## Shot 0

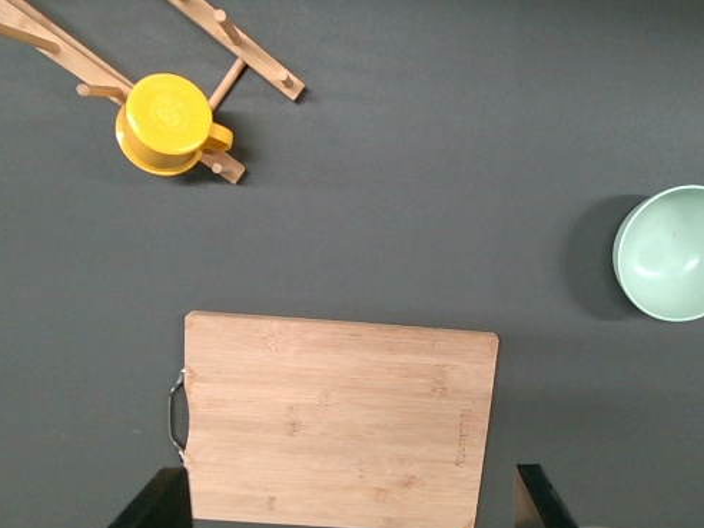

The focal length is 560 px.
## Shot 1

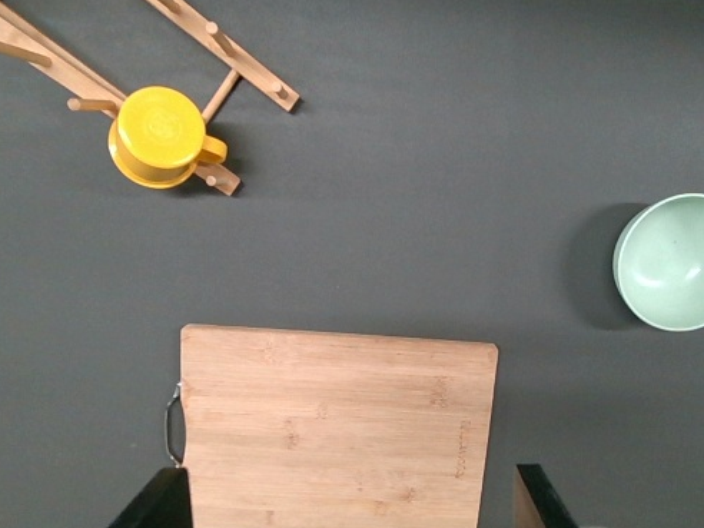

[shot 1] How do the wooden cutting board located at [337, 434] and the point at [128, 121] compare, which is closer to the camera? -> the point at [128, 121]
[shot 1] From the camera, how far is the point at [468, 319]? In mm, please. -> about 580 mm
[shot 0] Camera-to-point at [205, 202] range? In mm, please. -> about 581 mm
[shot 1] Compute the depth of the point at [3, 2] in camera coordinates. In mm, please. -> about 553 mm
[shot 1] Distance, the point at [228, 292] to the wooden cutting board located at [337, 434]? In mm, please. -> about 190 mm
